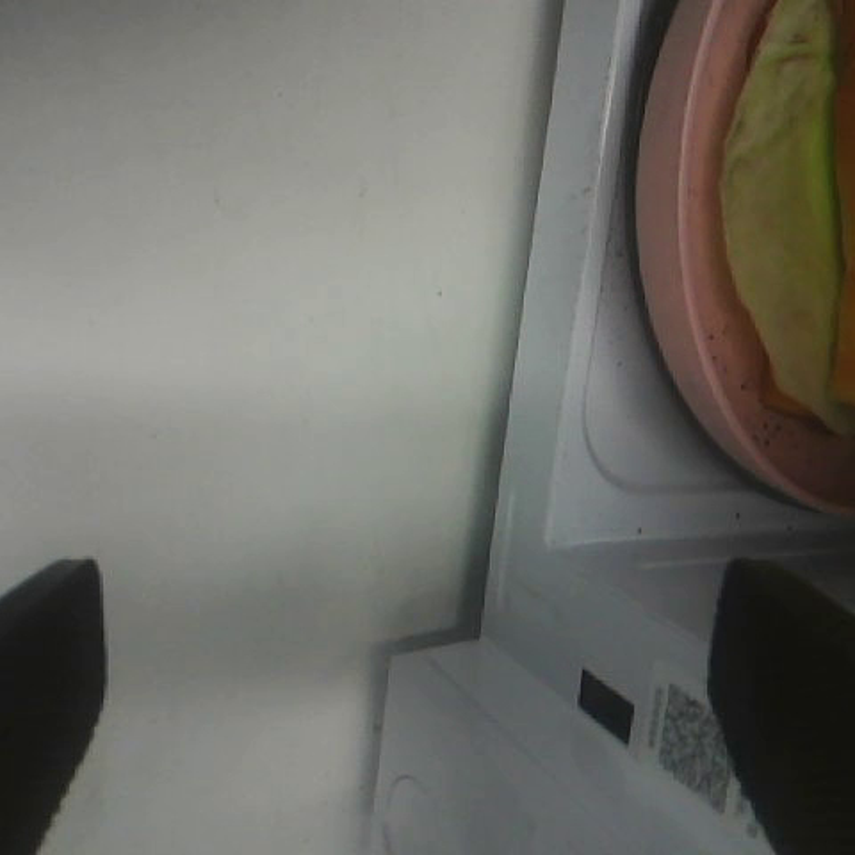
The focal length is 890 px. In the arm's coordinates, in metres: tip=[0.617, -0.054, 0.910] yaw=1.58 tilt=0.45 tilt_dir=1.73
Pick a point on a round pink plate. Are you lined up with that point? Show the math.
Round pink plate: at (692, 143)
Going straight down, the gripper lands at: (159, 351)
Offset right in the image: about 0.138 m
Offset up in the image: about 0.060 m
Image right, in the arm's axes = (cos(yaw), sin(yaw)) = (cos(1.58), sin(1.58)) = (-0.009, 1.000)
Image up, in the arm's axes = (-sin(yaw), cos(yaw)) = (-1.000, -0.009)
Move = offset right * image right + offset up * image up = 0.138 * (-0.009, 1.000) + 0.060 * (-1.000, -0.009) = (-0.061, 0.137) m
Target = tip + move = (0.617, -0.054) + (-0.061, 0.137) = (0.556, 0.083) m
Distance to move = sqrt((-0.061)^2 + 0.137^2) = 0.150 m
Lined up (within 0.02 m)? 0.150 >= 0.02, so no
